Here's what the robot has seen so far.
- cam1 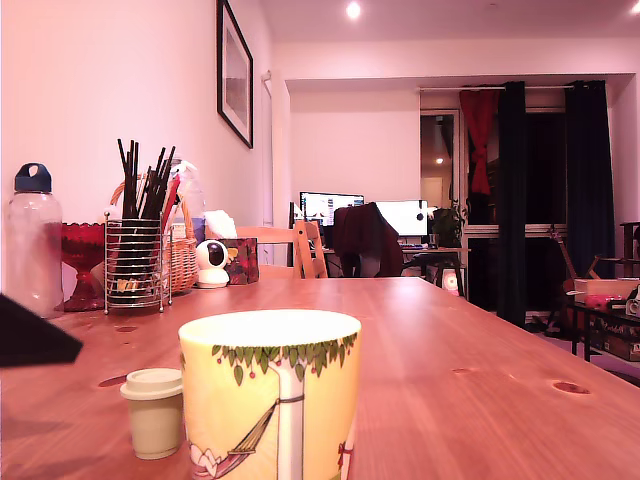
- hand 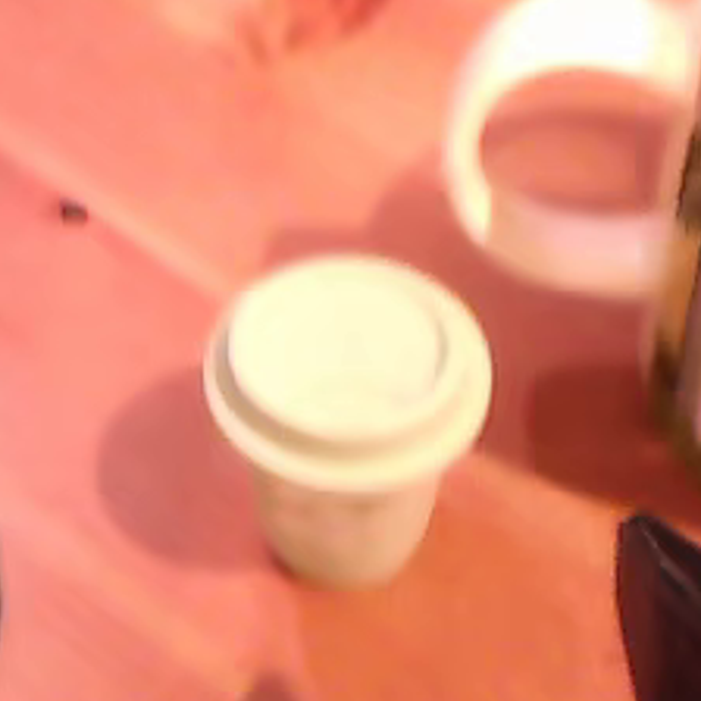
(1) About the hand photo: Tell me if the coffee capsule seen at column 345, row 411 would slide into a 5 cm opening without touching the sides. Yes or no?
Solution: yes
